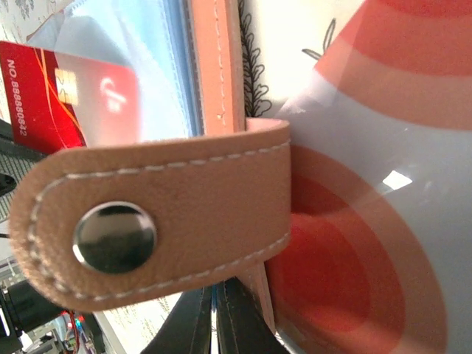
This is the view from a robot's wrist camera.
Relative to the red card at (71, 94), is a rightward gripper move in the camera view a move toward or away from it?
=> away from
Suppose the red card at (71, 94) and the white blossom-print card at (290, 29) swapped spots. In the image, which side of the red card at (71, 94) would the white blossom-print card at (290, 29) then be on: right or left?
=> left
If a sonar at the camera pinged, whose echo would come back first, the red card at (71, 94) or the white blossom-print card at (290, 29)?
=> the white blossom-print card
